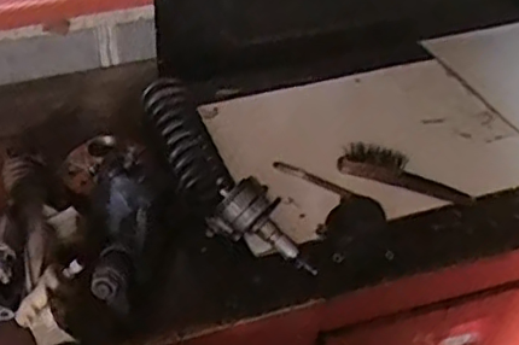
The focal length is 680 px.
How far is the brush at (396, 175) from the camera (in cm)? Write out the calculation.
Edge pixels: (337, 159), (472, 197)
True size parallel to the image plane ≈ 21.8 cm
Size in pixels = √((472 − 337)² + (197 − 159)²) = 140 px
Depth = focal length × true size / size in pixels = 680 × 21.8 / 140 = 105.9 cm
